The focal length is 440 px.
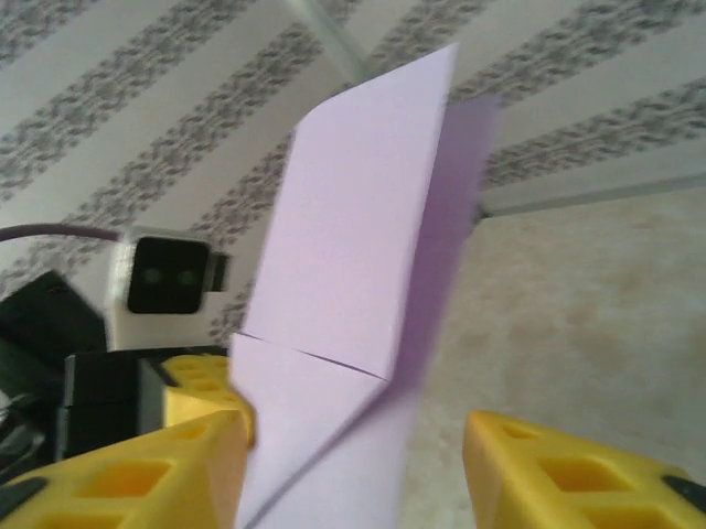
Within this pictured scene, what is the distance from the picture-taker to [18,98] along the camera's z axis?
2.045ft

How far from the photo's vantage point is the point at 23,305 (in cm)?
24.1

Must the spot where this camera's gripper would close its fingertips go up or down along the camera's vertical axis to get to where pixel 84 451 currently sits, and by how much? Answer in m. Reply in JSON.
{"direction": "down", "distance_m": 0.047}

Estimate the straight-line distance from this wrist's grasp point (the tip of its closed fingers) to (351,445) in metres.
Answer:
0.04

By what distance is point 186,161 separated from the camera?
2.344 ft

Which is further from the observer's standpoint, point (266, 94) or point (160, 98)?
point (266, 94)

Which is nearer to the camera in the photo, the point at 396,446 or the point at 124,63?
the point at 396,446

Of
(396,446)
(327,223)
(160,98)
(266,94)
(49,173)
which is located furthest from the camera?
(266,94)

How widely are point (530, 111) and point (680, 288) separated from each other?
1.132 ft

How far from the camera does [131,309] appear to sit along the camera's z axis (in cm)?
21.6

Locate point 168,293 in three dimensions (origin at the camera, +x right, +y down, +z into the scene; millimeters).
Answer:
(-97, 13, 226)

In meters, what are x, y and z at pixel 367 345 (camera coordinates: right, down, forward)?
(0.004, 0.022, 0.127)

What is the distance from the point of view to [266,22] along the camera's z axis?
2.503 ft

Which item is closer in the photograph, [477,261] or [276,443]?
[276,443]

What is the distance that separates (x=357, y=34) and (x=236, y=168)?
0.33 m

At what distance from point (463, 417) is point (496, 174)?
48.0cm

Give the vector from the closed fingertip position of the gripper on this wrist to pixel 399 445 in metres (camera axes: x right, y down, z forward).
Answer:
(0.012, 0.014, 0.028)

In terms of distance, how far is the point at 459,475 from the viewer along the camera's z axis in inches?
17.28

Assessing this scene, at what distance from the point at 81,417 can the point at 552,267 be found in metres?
0.56

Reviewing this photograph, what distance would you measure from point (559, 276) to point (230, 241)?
1.688 ft

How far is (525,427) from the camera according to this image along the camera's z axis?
0.268ft

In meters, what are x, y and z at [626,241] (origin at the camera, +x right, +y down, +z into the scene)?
(0.327, -0.033, 0.515)

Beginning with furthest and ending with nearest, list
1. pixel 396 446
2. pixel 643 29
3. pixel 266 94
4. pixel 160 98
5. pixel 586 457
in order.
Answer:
pixel 266 94
pixel 160 98
pixel 643 29
pixel 396 446
pixel 586 457

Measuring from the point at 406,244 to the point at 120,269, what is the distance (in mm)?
159

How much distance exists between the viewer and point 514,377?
48.5 cm

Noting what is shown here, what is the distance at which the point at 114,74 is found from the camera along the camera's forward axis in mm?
672

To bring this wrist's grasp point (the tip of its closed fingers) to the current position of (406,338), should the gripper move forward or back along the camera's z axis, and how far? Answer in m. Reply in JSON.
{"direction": "forward", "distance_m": 0.032}
